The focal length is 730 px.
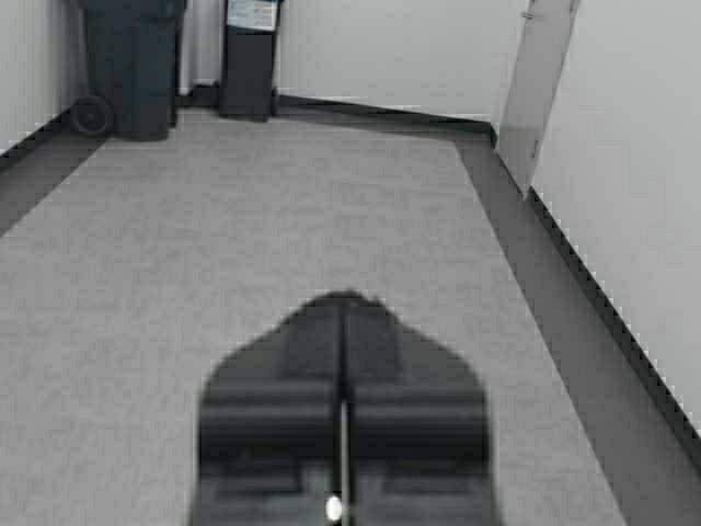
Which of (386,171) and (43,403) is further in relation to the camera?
(386,171)

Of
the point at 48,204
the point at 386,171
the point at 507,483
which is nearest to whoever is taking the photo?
the point at 507,483

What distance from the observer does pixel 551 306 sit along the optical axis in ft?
6.937

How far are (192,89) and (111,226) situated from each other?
1626mm

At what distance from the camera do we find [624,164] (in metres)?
2.064

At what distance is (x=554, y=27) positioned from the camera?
2.881 m

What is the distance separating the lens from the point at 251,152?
3001 millimetres

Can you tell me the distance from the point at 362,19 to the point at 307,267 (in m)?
1.881

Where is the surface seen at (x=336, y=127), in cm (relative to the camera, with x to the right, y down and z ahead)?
(-7.5, -76.6, 353.4)

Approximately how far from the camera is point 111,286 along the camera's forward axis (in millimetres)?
1850

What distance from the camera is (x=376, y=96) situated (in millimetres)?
3684

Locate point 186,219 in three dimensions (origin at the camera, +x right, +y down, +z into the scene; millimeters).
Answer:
(-521, -208, 2296)

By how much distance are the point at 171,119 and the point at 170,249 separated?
1208mm

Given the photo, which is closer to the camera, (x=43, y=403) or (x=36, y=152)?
(x=43, y=403)

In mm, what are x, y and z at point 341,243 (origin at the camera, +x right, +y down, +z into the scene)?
(-35, -132, 2298)

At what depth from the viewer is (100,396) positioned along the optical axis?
1448mm

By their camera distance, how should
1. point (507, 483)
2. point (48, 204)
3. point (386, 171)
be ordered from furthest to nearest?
point (386, 171)
point (48, 204)
point (507, 483)

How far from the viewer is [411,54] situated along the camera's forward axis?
3584mm

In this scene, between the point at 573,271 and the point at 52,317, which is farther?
the point at 573,271

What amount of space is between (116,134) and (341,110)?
1.228 metres

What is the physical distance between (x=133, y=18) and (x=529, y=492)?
88.88 inches

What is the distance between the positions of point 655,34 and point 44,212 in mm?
1827

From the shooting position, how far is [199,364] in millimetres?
1597
